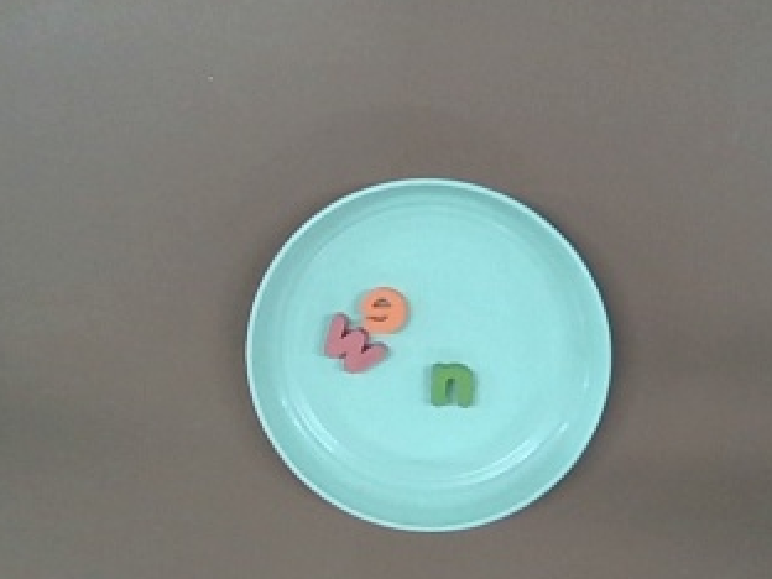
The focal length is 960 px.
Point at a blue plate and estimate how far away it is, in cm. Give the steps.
Location: (506, 298)
Edges: (246, 356), (609, 356)
Span in the image = 609 − 246 = 363 px
True span ≈ 19.9 cm
Distance = focal length × true span ÷ span in the image = 960 × 19.9 ÷ 363 = 52.6 cm
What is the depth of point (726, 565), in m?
0.565
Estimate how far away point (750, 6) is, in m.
0.494
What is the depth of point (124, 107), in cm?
52.4
